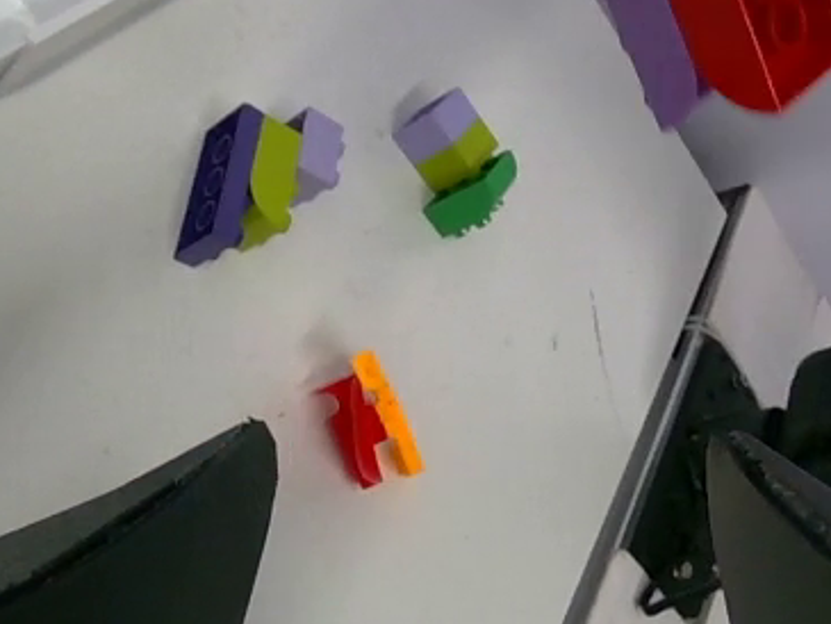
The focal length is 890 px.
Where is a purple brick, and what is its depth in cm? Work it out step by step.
Location: (224, 167)
Edges: (204, 261), (243, 104)
Size in pixels = √((243 − 204)² + (261 − 104)²) = 162 px
True size ≈ 6.7 cm
Depth = focal length × true size ÷ size in pixels = 890 × 6.7 ÷ 162 = 36.8 cm
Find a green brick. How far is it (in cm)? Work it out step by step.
Location: (458, 162)
Edges: (428, 185), (493, 135)
Size in pixels = √((493 − 428)² + (185 − 135)²) = 82 px
True size ≈ 4.4 cm
Depth = focal length × true size ÷ size in pixels = 890 × 4.4 ÷ 82 = 47.8 cm
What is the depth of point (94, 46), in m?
0.354
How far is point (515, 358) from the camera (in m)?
0.502
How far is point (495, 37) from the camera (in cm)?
56.1
